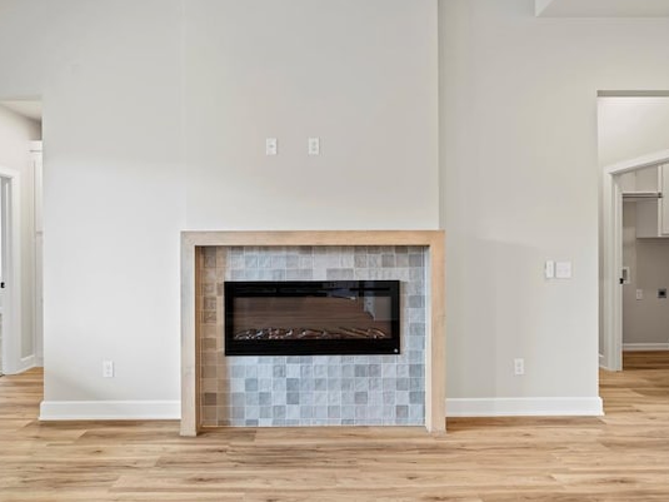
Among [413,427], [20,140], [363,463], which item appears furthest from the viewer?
[20,140]

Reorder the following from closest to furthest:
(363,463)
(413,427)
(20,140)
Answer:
(363,463) < (413,427) < (20,140)

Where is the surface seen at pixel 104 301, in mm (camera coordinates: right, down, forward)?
(-1613, 351, 3668)

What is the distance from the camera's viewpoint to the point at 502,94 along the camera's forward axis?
3.83 meters

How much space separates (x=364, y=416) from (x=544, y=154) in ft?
7.30

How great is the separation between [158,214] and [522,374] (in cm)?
281

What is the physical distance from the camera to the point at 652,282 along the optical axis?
619cm

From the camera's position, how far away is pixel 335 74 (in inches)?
140

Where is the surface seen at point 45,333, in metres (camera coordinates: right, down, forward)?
(-2.01, 0.57, 3.63)

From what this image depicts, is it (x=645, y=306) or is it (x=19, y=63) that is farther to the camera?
(x=645, y=306)

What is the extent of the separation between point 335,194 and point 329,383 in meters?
1.26

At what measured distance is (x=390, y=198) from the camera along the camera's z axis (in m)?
3.58

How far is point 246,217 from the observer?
3.55m

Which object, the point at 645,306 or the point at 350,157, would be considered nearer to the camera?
the point at 350,157

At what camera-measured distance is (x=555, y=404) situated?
3.83 metres

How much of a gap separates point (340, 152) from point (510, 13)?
5.28 ft

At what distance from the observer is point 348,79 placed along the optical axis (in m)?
3.57

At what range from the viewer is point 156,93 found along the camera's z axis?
368 cm

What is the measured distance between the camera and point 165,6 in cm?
368

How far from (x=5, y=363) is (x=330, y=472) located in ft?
12.9

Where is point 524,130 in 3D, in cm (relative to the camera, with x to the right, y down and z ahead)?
(135, -85, 383)

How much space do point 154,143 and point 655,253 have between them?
5616 mm
